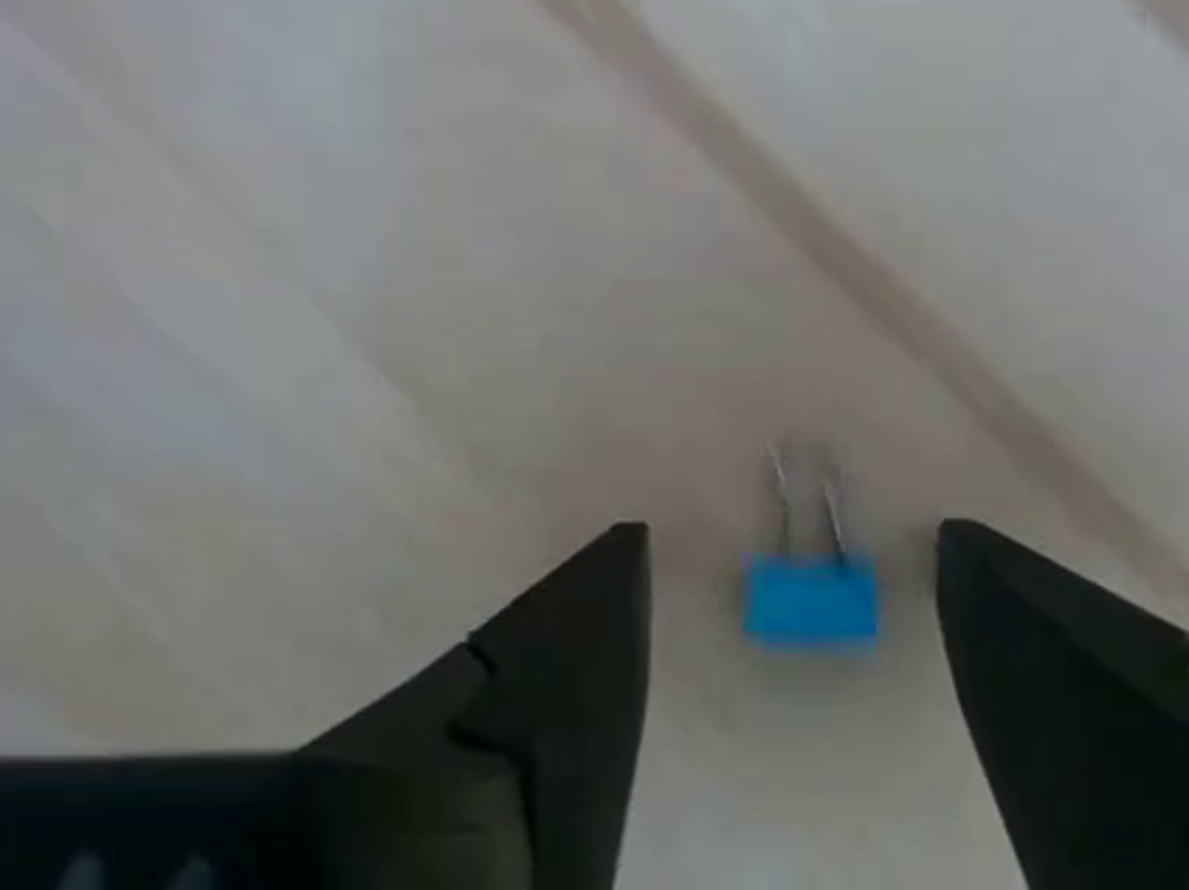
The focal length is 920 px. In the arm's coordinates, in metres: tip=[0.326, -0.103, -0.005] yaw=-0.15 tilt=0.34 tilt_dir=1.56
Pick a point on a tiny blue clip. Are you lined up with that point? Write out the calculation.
Tiny blue clip: at (810, 601)
Where the gripper would land: (786, 545)
Offset right in the image: about 0.002 m
Offset up in the image: about -0.007 m
Image right, in the arm's axes = (cos(yaw), sin(yaw)) = (cos(-0.15), sin(-0.15)) = (0.989, -0.149)
Image up, in the arm's axes = (-sin(yaw), cos(yaw)) = (0.149, 0.989)
Move = offset right * image right + offset up * image up = 0.002 * (0.989, -0.149) + (-0.007) * (0.149, 0.989) = (0.001, -0.007) m
Target = tip + move = (0.326, -0.103) + (0.001, -0.007) = (0.327, -0.110) m
Length of the move = sqrt(0.001^2 + (-0.007)^2) = 0.007 m
Lined up (within 0.02 m)? 0.007 < 0.02, so yes
